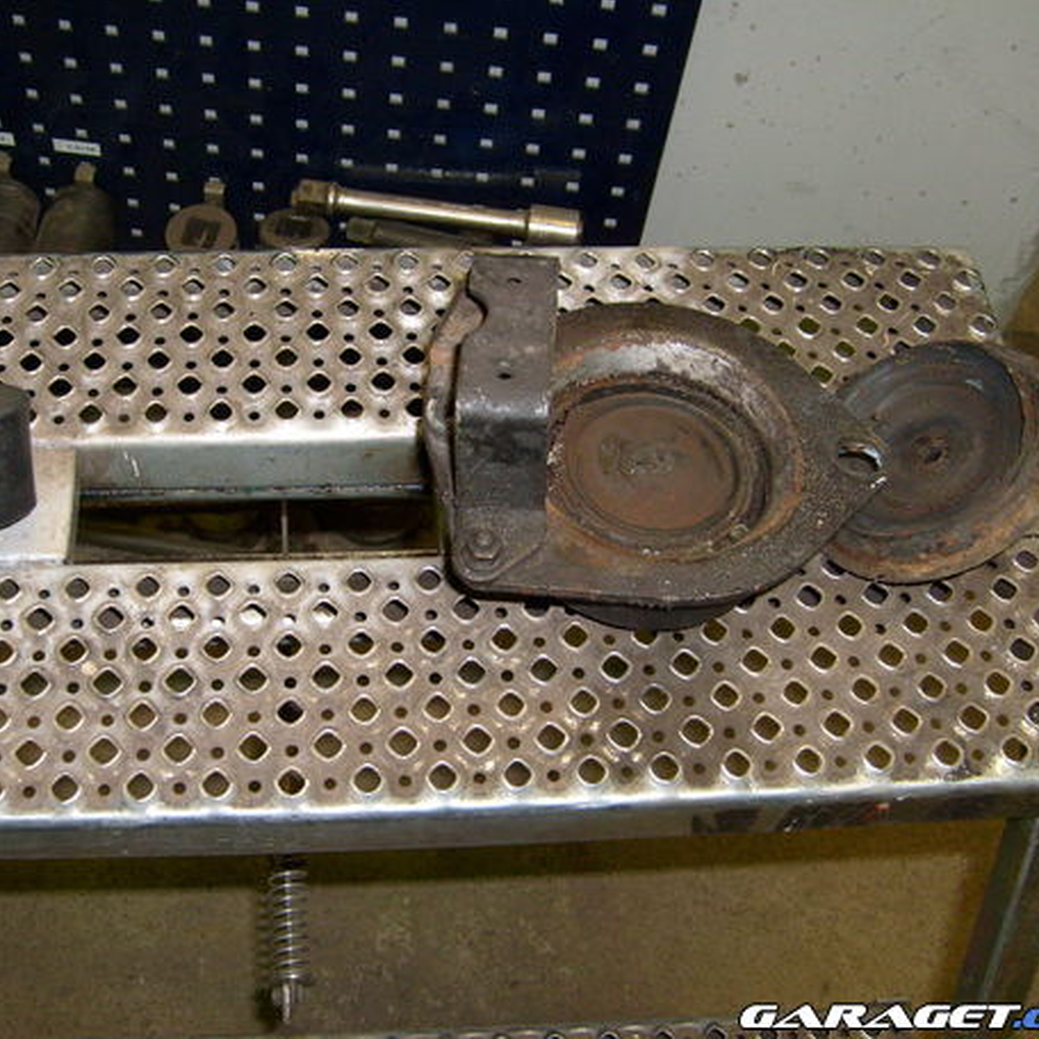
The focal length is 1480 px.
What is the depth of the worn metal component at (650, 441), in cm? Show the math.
Edge pixels: (423, 441), (874, 441)
True size ~ 17.6 cm
Size in the image = 874 - 423 = 451 px
Distance from the camera = focal length * true size / size in the image = 1480 * 17.6 / 451 = 57.8 cm
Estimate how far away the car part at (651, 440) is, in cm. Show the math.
Edge pixels: (423, 445), (877, 448)
True size ~ 17.6 cm
Size in the image = sqrt((877 - 423)**2 + (448 - 445)**2) = 454 px
Distance from the camera = focal length * true size / size in the image = 1480 * 17.6 / 454 = 57.4 cm
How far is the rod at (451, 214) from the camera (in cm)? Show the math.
Edge pixels: (291, 198), (582, 231)
True size ~ 24.8 cm
Size in the image = sqrt((582 - 291)**2 + (231 - 198)**2) = 293 px
Distance from the camera = focal length * true size / size in the image = 1480 * 24.8 / 293 = 125.3 cm
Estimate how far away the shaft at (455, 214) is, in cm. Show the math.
Edge pixels: (290, 197), (583, 230)
True size ~ 25.0 cm
Size in the image = sqrt((583 - 290)**2 + (230 - 197)**2) = 295 px
Distance from the camera = focal length * true size / size in the image = 1480 * 25.0 / 295 = 125.4 cm
